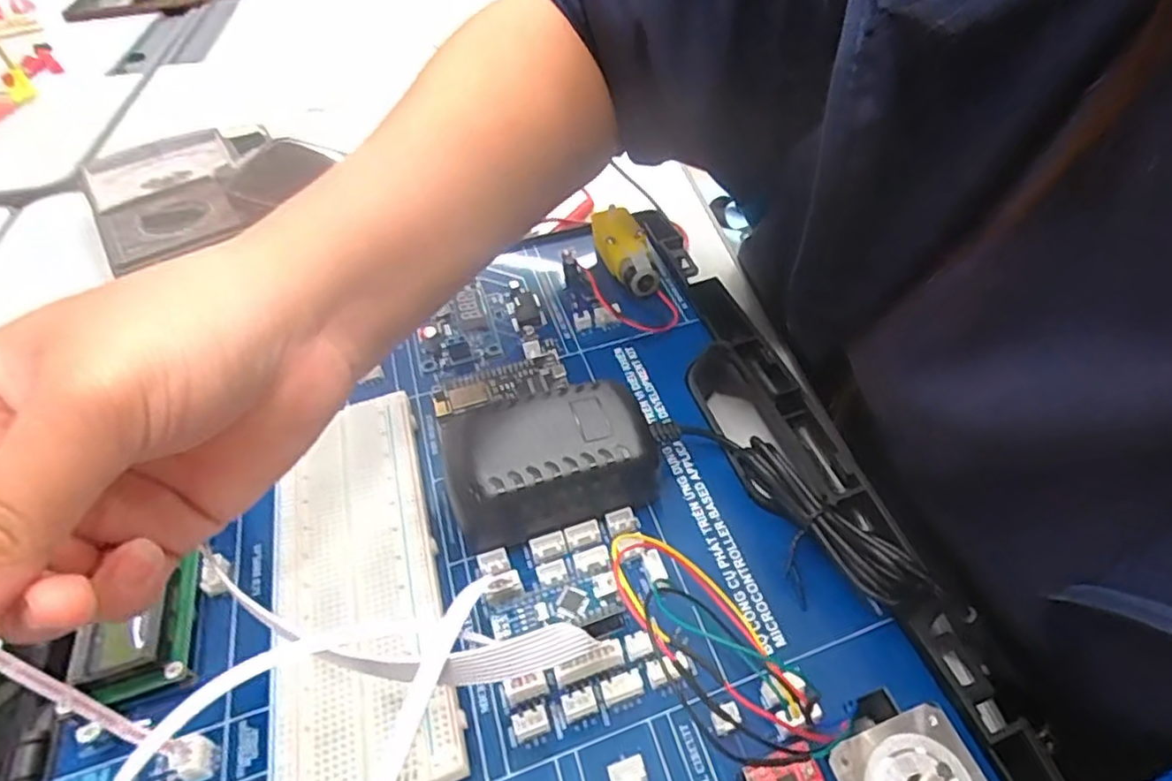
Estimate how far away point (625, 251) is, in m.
0.358
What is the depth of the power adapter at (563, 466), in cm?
26.0
